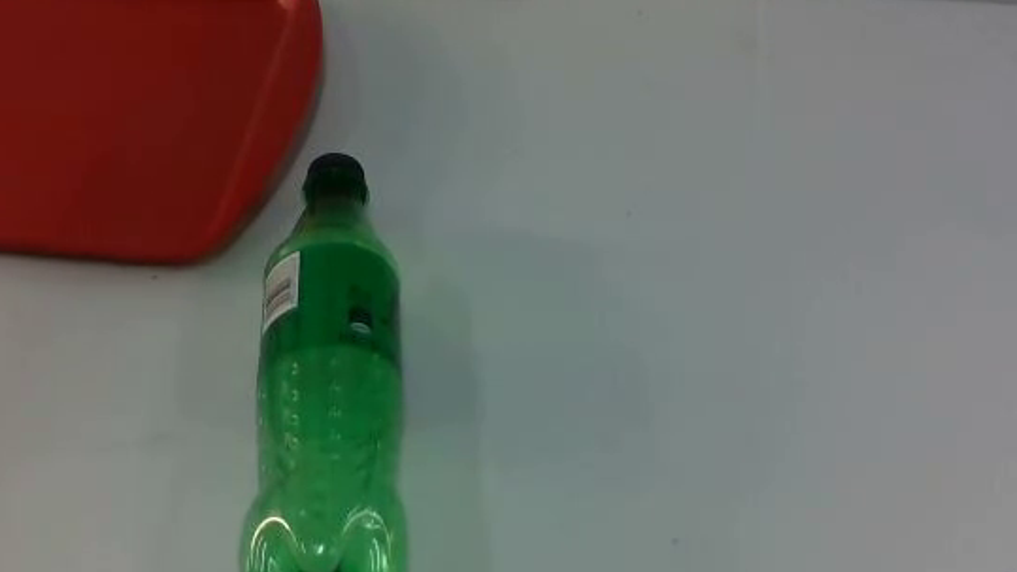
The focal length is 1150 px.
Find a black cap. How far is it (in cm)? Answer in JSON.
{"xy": [334, 174], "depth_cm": 54.6}
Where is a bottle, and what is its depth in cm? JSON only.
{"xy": [323, 542], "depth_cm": 40.7}
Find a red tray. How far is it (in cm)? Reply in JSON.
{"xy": [93, 108], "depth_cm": 64.6}
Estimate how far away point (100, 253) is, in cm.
56.8
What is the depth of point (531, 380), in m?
0.52
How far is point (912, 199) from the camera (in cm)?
59.1
